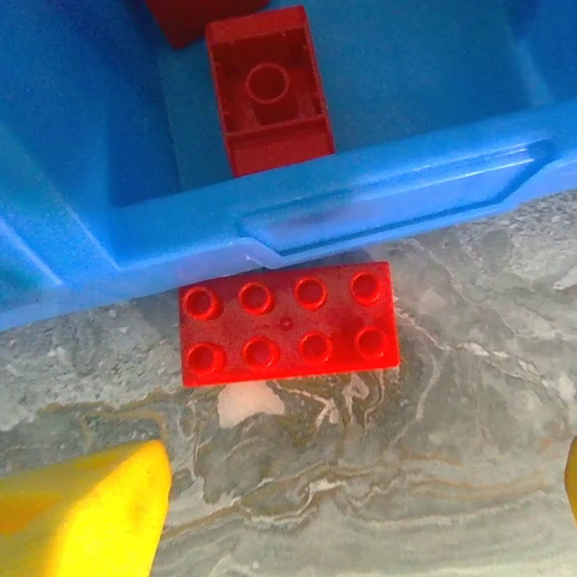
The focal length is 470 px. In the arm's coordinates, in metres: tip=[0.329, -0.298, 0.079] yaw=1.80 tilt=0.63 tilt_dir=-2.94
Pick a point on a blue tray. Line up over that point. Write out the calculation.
Blue tray: at (474, 108)
Going straight down, the gripper lands at: (361, 431)
Gap right in the picture ≈ 0.040 m
Gap up in the picture ≈ 0.109 m
Picture right, in the arm's axes = (cos(yaw), sin(yaw)) = (cos(1.80), sin(1.80)) = (-0.227, 0.974)
Picture up, in the arm's axes = (-sin(yaw), cos(yaw)) = (-0.974, -0.227)
Move = gap right × picture right + gap up × picture up = 0.040 × (-0.227, 0.974) + 0.109 × (-0.974, -0.227) = (-0.115, 0.014) m
Target = tip + move = (0.329, -0.298) + (-0.115, 0.014) = (0.214, -0.284) m
Distance to move = √((-0.115)² + 0.014²) = 0.116 m
Already lined up (within 0.02 m)? 0.116 ≥ 0.02, so no
